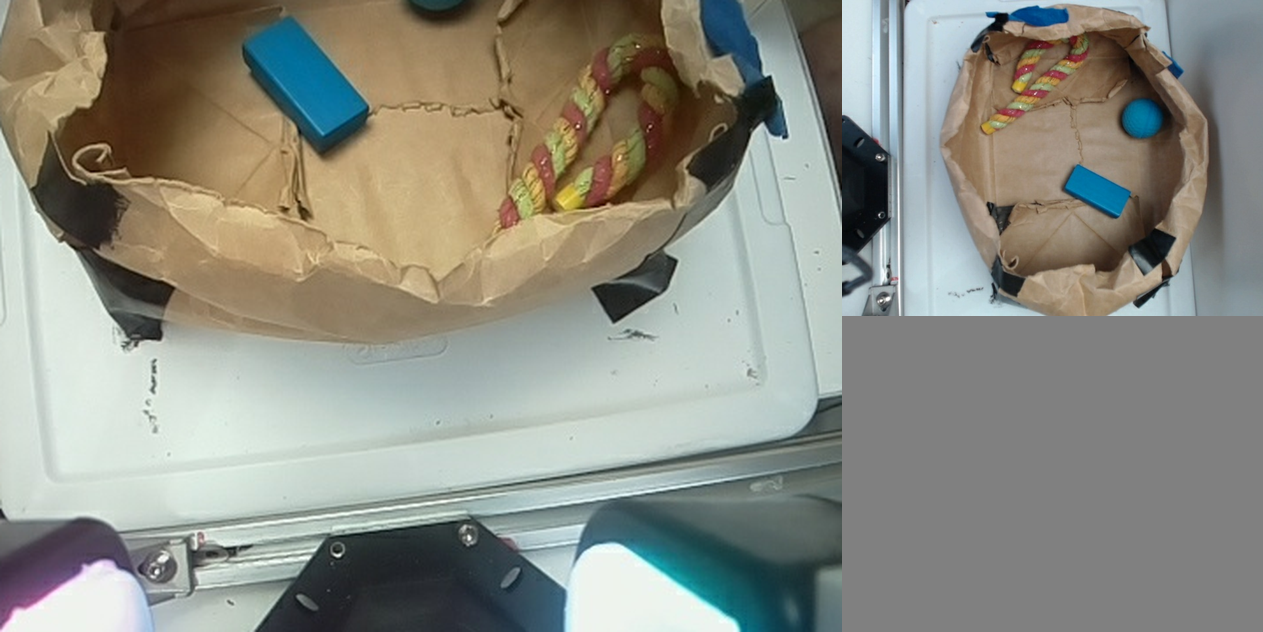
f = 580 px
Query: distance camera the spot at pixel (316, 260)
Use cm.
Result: 15.4 centimeters
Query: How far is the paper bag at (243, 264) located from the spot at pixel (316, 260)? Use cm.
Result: 2.2 centimeters
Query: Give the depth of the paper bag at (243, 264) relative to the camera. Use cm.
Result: 15.7 centimeters
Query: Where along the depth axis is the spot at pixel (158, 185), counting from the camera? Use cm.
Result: 15.2 centimeters
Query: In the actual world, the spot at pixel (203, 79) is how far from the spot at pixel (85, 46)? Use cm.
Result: 10.6 centimeters
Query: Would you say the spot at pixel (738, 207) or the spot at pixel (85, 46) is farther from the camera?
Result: the spot at pixel (738, 207)
